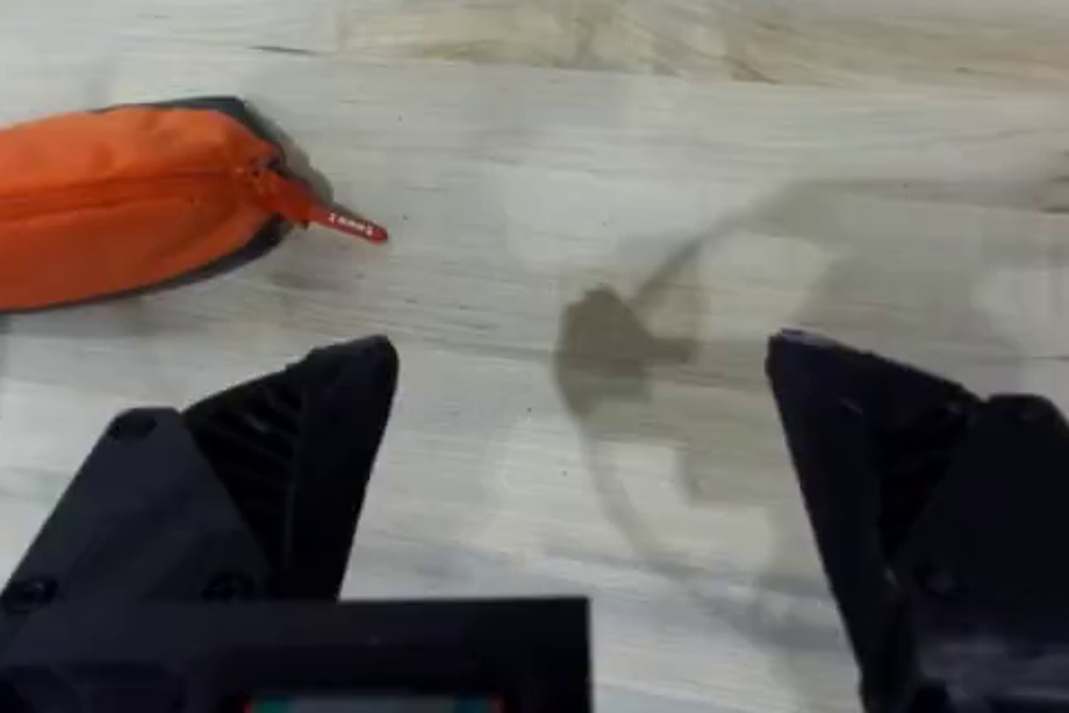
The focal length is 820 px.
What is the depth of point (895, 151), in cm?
35.0
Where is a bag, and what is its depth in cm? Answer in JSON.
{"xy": [106, 205], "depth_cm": 32.4}
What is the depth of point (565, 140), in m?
0.38
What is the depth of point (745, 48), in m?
0.36
